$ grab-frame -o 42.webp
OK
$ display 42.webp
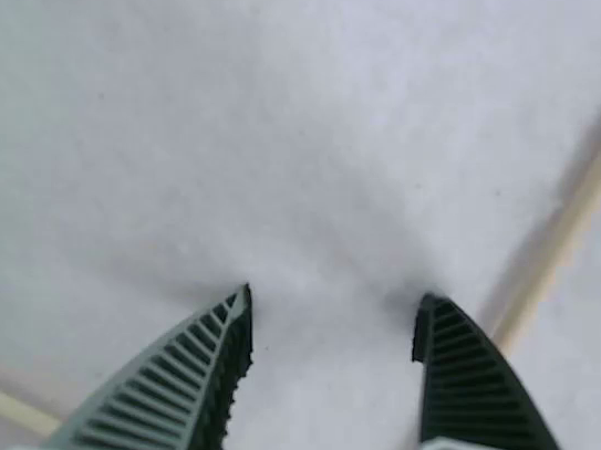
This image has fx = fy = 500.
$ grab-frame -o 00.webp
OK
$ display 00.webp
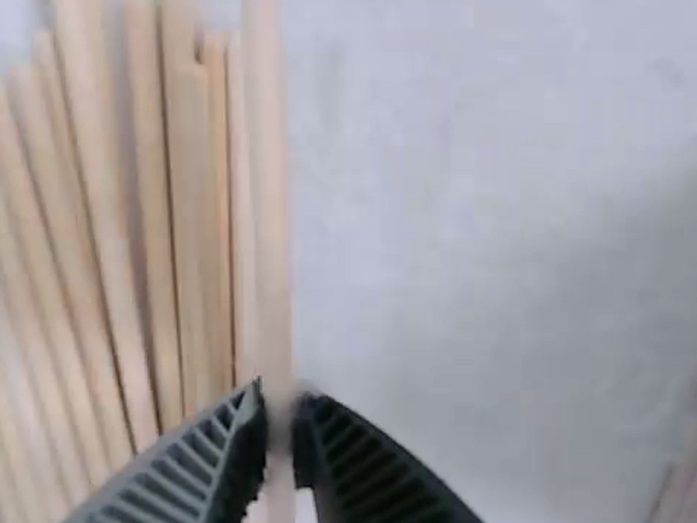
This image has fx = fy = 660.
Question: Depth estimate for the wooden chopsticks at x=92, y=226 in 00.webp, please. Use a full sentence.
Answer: Looking through the camera, the wooden chopsticks at x=92, y=226 in 00.webp is about 131mm away.

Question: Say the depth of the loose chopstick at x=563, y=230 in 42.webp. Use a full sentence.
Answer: Looking through the camera, the loose chopstick at x=563, y=230 in 42.webp is about 137mm away.

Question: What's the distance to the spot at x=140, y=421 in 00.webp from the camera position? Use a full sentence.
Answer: The camera sees the spot at x=140, y=421 in 00.webp at a depth of 144mm.

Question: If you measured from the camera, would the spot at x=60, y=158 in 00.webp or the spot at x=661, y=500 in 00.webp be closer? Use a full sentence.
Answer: Of the spot at x=60, y=158 in 00.webp and the spot at x=661, y=500 in 00.webp, the camera is closer to the spot at x=60, y=158 in 00.webp.

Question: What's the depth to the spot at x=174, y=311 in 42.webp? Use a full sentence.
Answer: The image puts the spot at x=174, y=311 in 42.webp at a depth of 143mm.

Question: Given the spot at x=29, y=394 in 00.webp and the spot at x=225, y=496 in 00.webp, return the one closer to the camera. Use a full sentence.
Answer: Looking at the spot at x=29, y=394 in 00.webp and the spot at x=225, y=496 in 00.webp, the camera sits closer to the spot at x=225, y=496 in 00.webp.

